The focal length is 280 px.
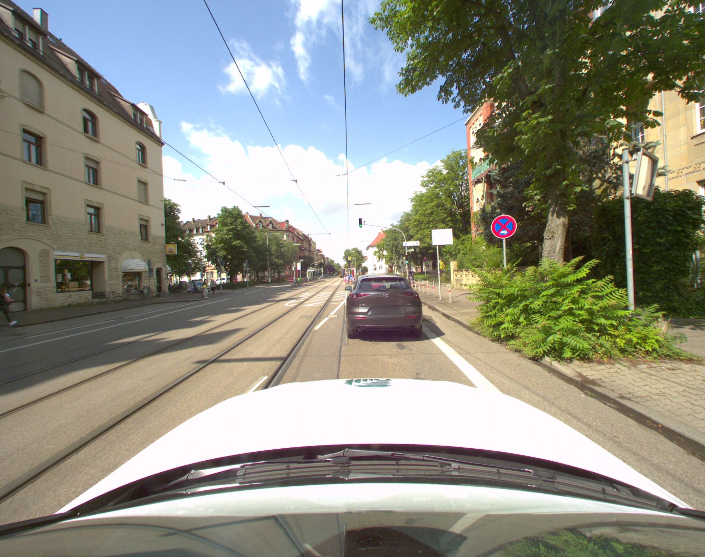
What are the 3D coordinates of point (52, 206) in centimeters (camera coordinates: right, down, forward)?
(-1872, -446, 1848)

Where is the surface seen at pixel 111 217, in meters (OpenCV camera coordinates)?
(-18.76, -4.75, 22.87)

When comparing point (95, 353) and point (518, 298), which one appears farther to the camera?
point (95, 353)

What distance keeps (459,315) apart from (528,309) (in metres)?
4.45

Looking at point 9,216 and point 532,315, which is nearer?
point 532,315

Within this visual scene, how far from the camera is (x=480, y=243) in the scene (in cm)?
2107

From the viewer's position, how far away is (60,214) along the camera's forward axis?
62.3 ft

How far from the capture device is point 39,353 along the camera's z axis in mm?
7112

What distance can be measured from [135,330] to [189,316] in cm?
312

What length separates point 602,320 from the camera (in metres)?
4.39

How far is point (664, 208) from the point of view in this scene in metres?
6.31

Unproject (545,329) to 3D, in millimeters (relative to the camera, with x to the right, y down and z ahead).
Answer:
(3335, 867, 4758)

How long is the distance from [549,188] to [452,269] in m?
15.1

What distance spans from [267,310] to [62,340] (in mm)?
6437

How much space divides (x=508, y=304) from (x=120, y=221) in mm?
28950

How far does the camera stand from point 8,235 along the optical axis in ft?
52.7

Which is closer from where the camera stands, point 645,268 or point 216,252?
point 645,268

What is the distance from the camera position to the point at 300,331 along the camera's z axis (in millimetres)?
7647

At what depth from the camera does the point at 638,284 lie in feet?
22.8

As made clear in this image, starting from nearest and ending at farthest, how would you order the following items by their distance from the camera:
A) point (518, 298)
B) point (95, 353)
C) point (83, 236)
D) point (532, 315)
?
point (532, 315) → point (518, 298) → point (95, 353) → point (83, 236)

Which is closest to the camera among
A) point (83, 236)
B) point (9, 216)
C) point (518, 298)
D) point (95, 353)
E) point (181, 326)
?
point (518, 298)

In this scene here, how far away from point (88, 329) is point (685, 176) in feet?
80.1

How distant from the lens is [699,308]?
651cm
